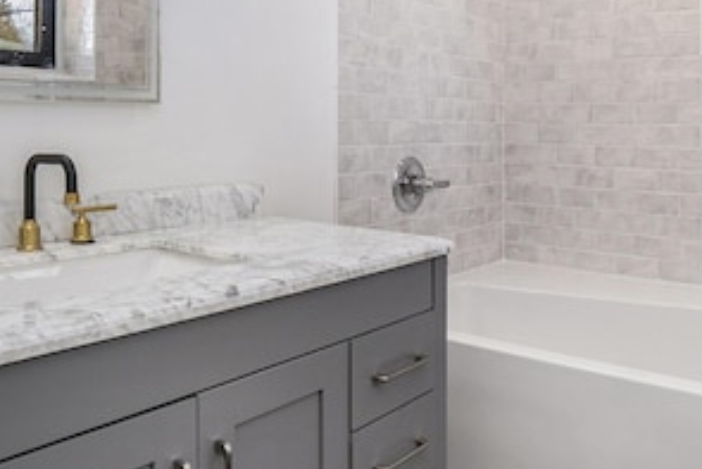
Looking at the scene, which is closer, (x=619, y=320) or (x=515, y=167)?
(x=619, y=320)

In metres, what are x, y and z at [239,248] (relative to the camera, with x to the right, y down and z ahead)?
(-0.22, 0.02, 1.49)

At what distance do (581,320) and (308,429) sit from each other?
1606 mm

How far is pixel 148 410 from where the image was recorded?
1046 mm

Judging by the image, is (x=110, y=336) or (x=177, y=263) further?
(x=177, y=263)

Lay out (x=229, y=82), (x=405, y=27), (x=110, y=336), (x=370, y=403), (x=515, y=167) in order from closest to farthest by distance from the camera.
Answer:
(x=110, y=336) → (x=370, y=403) → (x=229, y=82) → (x=405, y=27) → (x=515, y=167)

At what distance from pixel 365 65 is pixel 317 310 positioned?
1288 millimetres

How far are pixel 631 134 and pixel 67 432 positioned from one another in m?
2.34

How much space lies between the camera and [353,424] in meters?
1.36

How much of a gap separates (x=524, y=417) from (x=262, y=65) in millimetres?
1224

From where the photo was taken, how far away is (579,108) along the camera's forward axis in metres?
2.80

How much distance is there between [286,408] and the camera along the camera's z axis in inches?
48.6

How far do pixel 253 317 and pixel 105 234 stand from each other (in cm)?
65

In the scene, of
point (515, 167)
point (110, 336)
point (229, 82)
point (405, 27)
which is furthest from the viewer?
point (515, 167)

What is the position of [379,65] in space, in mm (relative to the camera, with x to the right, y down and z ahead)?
(106, -602, 2396)

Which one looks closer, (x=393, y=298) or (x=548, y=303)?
(x=393, y=298)

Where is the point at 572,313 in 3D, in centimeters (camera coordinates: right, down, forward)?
(85, 29, 259)

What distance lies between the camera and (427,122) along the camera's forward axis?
104 inches

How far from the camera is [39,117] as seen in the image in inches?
62.0

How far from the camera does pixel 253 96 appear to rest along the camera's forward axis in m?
2.00

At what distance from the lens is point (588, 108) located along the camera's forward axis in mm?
2767

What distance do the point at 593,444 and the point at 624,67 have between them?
156 cm

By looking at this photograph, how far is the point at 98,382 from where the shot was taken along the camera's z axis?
0.99 meters
